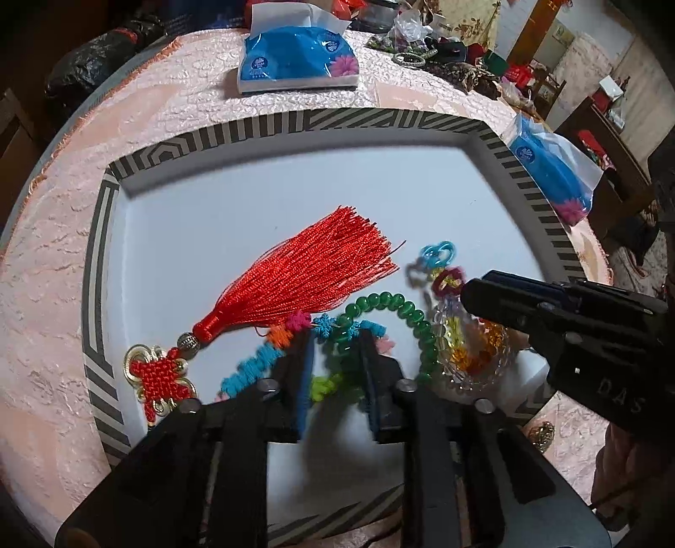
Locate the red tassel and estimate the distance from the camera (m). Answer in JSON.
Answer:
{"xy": [304, 278], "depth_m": 0.139}

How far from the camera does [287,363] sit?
0.094 m

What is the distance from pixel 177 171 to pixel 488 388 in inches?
10.08

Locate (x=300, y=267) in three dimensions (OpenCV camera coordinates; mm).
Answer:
(-18, -5, 140)

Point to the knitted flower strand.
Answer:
(253, 363)

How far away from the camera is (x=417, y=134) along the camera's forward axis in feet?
0.658

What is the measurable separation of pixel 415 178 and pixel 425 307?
0.104m

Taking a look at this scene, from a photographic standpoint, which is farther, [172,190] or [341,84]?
[341,84]

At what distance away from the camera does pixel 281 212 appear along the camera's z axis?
0.515 ft

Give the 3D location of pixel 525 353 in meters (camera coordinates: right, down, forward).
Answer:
(0.139, 0.056, 0.145)

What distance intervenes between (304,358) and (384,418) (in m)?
0.040

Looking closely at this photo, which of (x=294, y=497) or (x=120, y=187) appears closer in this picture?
(x=294, y=497)

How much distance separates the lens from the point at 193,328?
115 mm

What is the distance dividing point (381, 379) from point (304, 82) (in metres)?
0.280

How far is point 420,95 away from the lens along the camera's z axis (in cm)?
27.1

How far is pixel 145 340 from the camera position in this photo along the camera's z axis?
11.4cm

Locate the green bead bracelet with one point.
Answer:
[392,304]

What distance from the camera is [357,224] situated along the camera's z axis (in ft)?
0.516

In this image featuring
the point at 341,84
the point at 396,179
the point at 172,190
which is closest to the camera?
the point at 172,190

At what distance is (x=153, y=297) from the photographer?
0.124m
